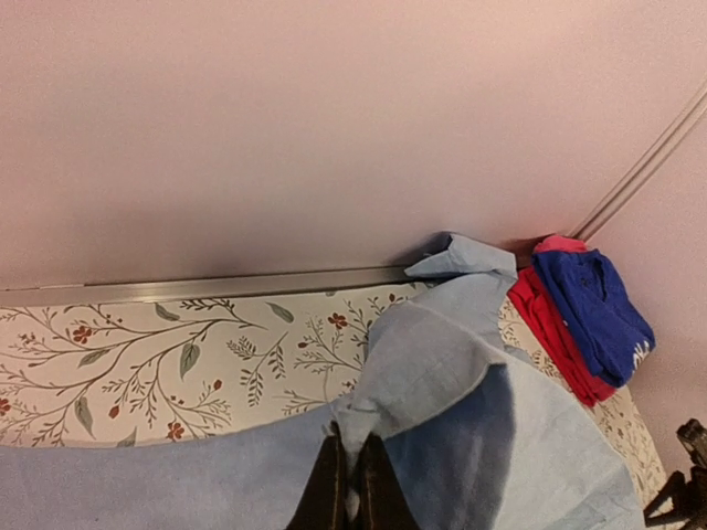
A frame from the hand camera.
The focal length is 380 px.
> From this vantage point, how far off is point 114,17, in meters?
Around 0.139 meters
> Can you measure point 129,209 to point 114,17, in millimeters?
Around 141 millimeters
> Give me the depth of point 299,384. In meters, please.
Around 0.309 meters
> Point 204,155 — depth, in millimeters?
Around 236 millimeters
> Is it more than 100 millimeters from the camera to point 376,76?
Yep
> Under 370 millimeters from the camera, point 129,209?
Yep
